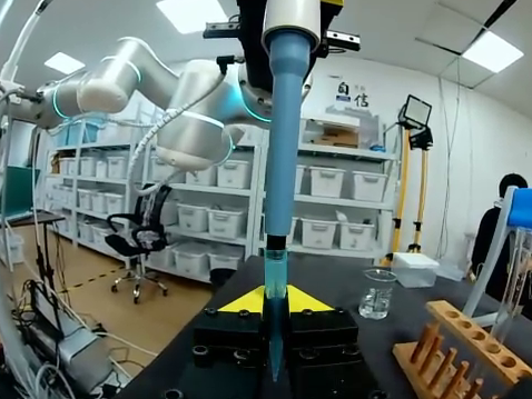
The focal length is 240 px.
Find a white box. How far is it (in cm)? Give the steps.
Position in the image: (328, 179)
Edge pixels: (311, 180), (341, 183)
Apparent size = √((341 − 311)² + (183 − 180)²) = 30 px
Actual size ≈ 24.5 cm
Depth = focal length × actual size / apparent size = 240 × 24.5 / 30 = 196.0 cm
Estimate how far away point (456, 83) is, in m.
2.11
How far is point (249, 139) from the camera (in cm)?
194.5
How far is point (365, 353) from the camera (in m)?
0.27
